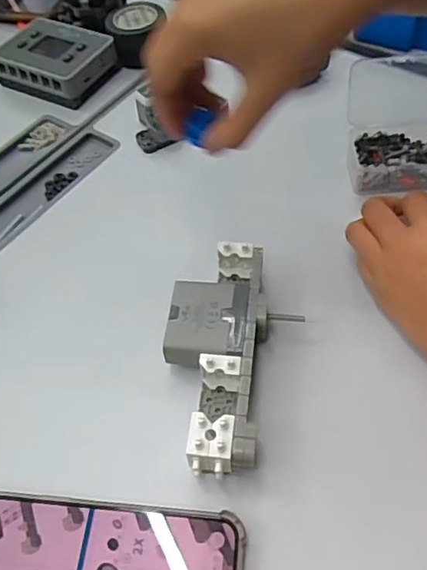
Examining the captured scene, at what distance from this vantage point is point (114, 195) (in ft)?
1.522

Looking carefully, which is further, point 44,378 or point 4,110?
point 4,110

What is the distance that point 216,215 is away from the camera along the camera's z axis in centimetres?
45.1

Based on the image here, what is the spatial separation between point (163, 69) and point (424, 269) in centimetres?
19.4

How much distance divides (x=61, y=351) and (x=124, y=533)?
0.498 ft

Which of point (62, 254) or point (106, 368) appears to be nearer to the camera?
point (106, 368)

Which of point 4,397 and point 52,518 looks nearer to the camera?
point 52,518

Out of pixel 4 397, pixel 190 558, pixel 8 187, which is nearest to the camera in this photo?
pixel 190 558

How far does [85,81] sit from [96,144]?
0.226 ft

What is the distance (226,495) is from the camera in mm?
314

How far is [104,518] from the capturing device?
301 mm

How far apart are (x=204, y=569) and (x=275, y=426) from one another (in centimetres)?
9.3

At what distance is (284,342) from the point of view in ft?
1.214

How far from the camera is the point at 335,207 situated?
438 mm

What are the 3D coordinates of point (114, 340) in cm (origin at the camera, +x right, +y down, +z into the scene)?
(-7.5, 4.2, 41.0)

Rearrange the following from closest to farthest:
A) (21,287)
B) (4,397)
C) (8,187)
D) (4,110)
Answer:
(4,397)
(21,287)
(8,187)
(4,110)

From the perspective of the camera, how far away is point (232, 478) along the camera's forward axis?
318 millimetres

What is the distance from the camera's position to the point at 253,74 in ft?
0.998

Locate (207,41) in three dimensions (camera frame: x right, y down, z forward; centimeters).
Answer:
(-0.3, -12.7, 29.5)

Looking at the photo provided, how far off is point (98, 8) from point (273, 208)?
0.295 meters

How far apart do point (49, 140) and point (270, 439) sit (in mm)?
339

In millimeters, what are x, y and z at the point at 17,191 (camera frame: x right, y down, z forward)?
(-169, -80, 475)

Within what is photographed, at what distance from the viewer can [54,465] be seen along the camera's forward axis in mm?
359
